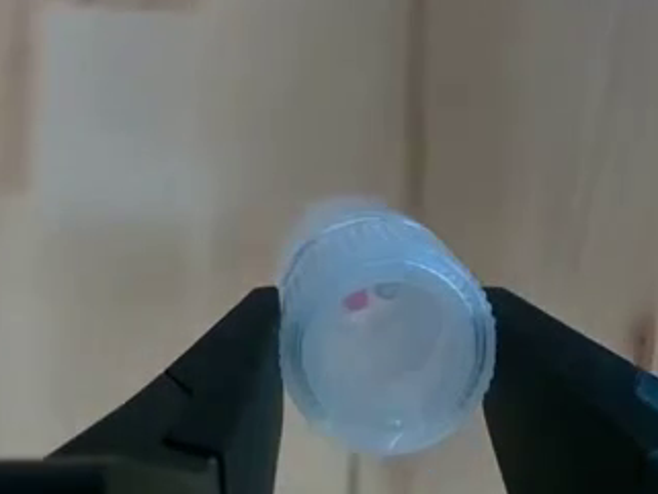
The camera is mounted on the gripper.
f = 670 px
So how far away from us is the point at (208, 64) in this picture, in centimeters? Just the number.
17.2
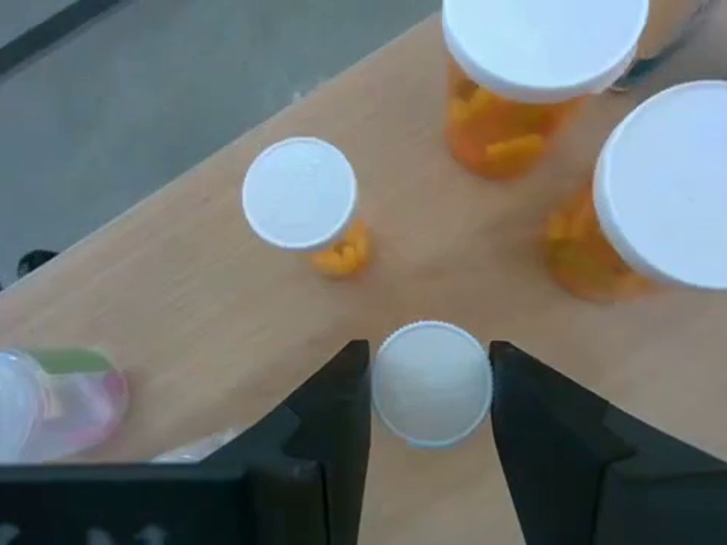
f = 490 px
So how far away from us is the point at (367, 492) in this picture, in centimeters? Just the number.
15.7
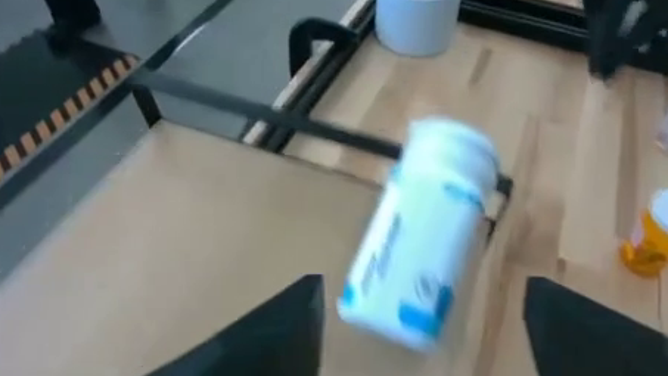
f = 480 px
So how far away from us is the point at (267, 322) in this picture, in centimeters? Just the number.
8.0
